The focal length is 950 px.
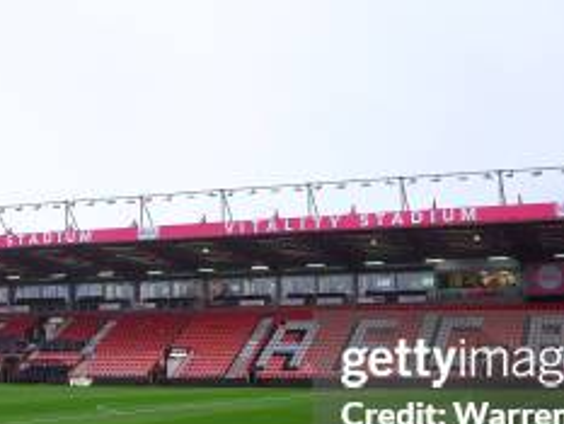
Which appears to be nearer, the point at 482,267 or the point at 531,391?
the point at 531,391

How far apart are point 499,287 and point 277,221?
12.9m

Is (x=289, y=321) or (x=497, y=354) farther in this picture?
(x=289, y=321)

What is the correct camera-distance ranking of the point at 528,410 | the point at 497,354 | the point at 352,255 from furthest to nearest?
the point at 352,255 > the point at 497,354 > the point at 528,410

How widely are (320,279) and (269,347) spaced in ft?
19.2

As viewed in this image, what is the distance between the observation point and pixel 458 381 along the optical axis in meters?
44.6

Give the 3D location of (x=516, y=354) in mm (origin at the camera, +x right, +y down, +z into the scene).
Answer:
(9214, 5686, 38886)

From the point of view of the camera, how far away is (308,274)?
53.6 m

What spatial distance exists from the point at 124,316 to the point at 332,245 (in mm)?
15097

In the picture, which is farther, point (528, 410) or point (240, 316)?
point (240, 316)

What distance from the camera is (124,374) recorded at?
160 feet

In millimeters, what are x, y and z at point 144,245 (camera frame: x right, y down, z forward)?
(-7017, 1735, 47665)

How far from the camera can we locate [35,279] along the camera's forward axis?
191 ft

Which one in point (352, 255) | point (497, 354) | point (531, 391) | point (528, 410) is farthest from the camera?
point (352, 255)

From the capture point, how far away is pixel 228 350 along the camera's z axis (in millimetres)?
49596

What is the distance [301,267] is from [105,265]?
36.6 ft

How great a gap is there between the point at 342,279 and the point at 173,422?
31.4 metres

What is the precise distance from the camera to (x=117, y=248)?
159ft

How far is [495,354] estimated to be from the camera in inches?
1578

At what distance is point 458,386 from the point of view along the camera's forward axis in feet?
140

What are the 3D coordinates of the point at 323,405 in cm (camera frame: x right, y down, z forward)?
(118, 575, 2840)

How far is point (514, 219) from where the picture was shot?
41.0 m

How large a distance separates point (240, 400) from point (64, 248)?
1934cm
